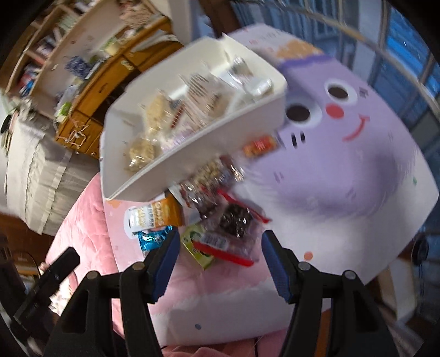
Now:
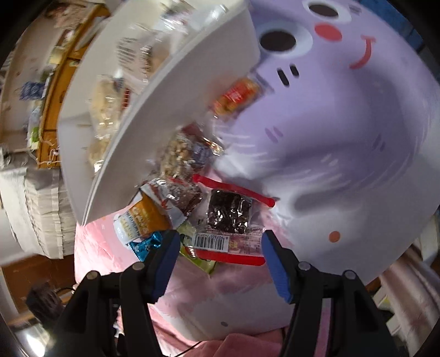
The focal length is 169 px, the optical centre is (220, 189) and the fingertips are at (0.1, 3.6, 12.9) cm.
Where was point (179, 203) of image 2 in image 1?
[200, 207]
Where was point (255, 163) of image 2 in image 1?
[261, 193]
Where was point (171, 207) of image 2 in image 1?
[194, 208]
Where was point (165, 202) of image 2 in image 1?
[190, 203]
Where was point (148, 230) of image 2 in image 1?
[163, 223]
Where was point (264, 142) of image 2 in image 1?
[271, 180]
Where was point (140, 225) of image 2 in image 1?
[156, 218]
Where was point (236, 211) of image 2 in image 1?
[241, 219]
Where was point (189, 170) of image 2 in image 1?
[217, 185]
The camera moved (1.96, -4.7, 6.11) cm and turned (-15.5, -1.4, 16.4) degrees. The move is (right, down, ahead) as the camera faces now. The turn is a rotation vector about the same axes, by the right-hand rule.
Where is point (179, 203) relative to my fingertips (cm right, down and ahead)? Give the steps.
Match in image 1: (200, 207)
Lens distortion: small
Without the rotation = (200, 207) rotated by (15.5, 1.4, -16.4) degrees = (203, 166)
Disparity in y = 166 − 203 = -37 px
Pixels from centre = 166 − 189 = -23 px
Depth = (focal length × move down − pixels from centre × move ahead) / disparity = (169 × (-4.7) − (-23) × 6.11) / (-37) = (-794.3 − (-140.53)) / (-37) = -653.77 / (-37) = 17.7 cm
Right of the camera = (x − centre x) × depth / focal length = (179 − 220) × 17.7 / 169 = -4.3 cm
Down from the camera = (y − centre y) × depth / focal length = (203 − 189) × 17.7 / 169 = 1.5 cm
Offset = (right, down, depth) − fingertips = (-4.3, 1.5, 17.7) − (0.1, 3.6, 12.9) = (-4.4, -2.1, 4.8) cm
Between the fingers? no
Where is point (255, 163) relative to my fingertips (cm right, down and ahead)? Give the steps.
Match in image 1: (261, 193)
Lens distortion: small
Without the rotation = (261, 193) rotated by (15.5, 1.4, -16.4) degrees = (260, 134)
Disparity in y = 134 − 163 = -29 px
Pixels from centre = 134 − 189 = -55 px
Depth = (focal length × move down − pixels from centre × move ahead) / disparity = (169 × (-4.7) − (-55) × 6.11) / (-29) = (-794.3 − (-336.05)) / (-29) = -458.25 / (-29) = 15.8 cm
Right of the camera = (x − centre x) × depth / focal length = (255 − 220) × 15.8 / 169 = 3.3 cm
Down from the camera = (y − centre y) × depth / focal length = (163 − 189) × 15.8 / 169 = -2.4 cm
Offset = (right, down, depth) − fingertips = (3.3, -2.4, 15.8) − (0.1, 3.6, 12.9) = (3.2, -6.0, 2.9) cm
Between the fingers? no
